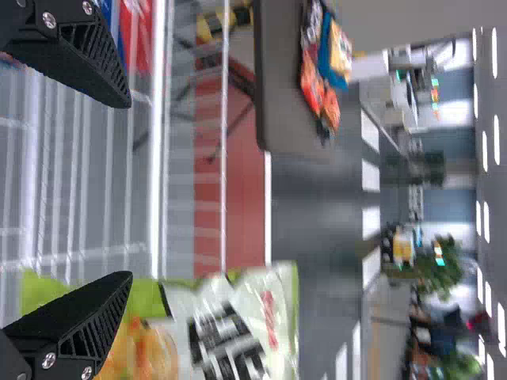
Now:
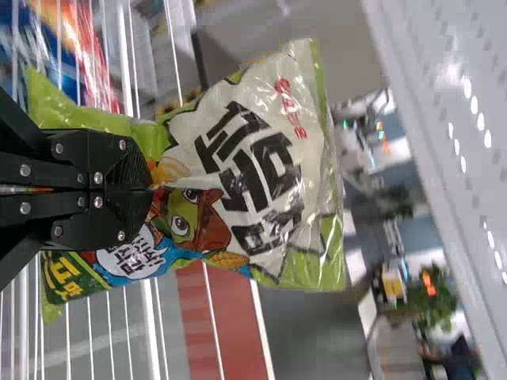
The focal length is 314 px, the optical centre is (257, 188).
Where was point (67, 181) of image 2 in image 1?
moved
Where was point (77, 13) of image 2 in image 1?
out of view
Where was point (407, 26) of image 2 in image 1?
out of view
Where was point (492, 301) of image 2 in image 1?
out of view
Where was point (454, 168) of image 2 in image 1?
out of view
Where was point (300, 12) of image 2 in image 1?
out of view
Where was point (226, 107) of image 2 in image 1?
moved
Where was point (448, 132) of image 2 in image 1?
out of view
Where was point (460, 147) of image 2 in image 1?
out of view
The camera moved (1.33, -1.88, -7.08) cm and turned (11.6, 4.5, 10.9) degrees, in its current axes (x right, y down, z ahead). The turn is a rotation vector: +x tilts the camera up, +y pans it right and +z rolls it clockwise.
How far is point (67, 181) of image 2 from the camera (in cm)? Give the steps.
In image 1: it moved, so can't triangulate
Estimated depth ≈ 11.8 cm
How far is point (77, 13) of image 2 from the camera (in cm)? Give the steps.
In image 1: out of view, so can't triangulate
Estimated depth ≈ 44.5 cm
